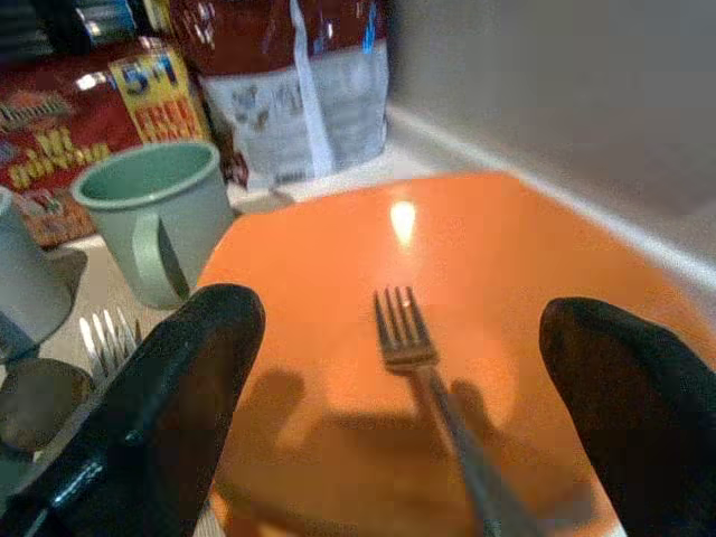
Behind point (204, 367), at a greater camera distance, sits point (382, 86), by 307 mm.
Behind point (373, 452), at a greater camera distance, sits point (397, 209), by 62 mm.
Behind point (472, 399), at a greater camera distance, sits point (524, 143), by 91 mm.
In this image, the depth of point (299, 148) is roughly 372 mm.
